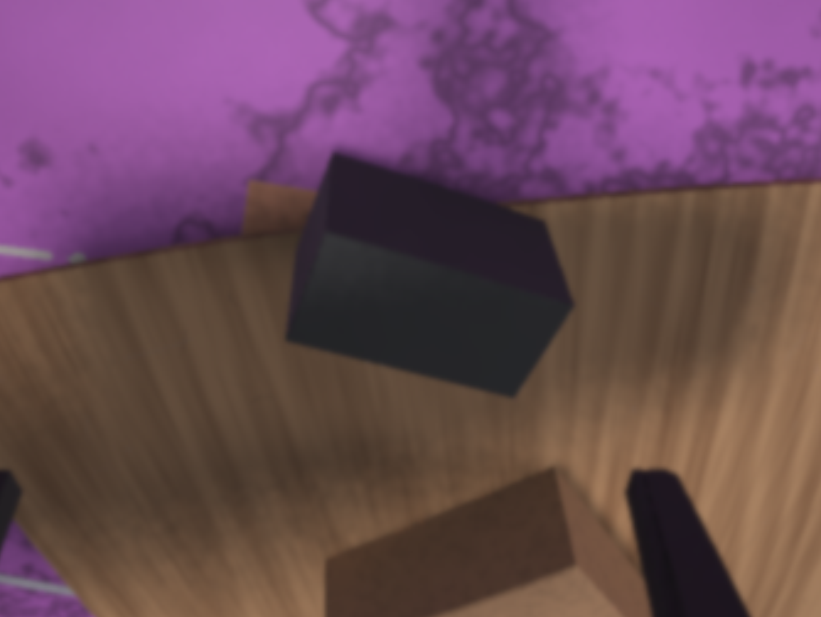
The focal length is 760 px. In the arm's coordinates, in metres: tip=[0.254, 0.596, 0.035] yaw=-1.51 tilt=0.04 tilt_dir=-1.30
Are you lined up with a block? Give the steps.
Block: pixel (426, 279)
Spot straight below the gripper: (321, 259)
Offset right in the image ≈ 0.021 m
Offset up in the image ≈ 0.015 m, ignoring height (the point only appears below the landing spot because of the viewpoint)
Image right, in the arm's axes = (cos(yaw), sin(yaw)) = (cos(-1.51), sin(-1.51)) = (0.061, -0.998)
Image up, in the arm's axes = (-sin(yaw), cos(yaw)) = (0.998, 0.061)
Move = offset right * image right + offset up * image up = 0.021 * (0.061, -0.998) + 0.015 * (0.998, 0.061) = (0.016, -0.020) m
New position = tip + move = (0.254, 0.596) + (0.016, -0.020) = (0.270, 0.576) m
Length of the move = sqrt(0.016^2 + (-0.020)^2) = 0.026 m
Lined up (within 0.02 m)? 0.026 >= 0.02, so no
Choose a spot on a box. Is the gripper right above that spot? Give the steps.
Box: pixel (497, 613)
Spot straight below the gripper: (321, 259)
Offset right in the image ≈ 0.039 m
Offset up in the image ≈ -0.093 m
Image right, in the arm's axes = (cos(yaw), sin(yaw)) = (cos(-1.51), sin(-1.51)) = (0.061, -0.998)
Image up, in the arm's axes = (-sin(yaw), cos(yaw)) = (0.998, 0.061)
Move = offset right * image right + offset up * image up = 0.039 * (0.061, -0.998) + (-0.093) * (0.998, 0.061) = (-0.090, -0.045) m
New position = tip + move = (0.254, 0.596) + (-0.090, -0.045) = (0.164, 0.551) m
Length of the move = sqrt((-0.090)^2 + (-0.045)^2) = 0.101 m
Lined up (within 0.02 m)? 0.101 >= 0.02, so no
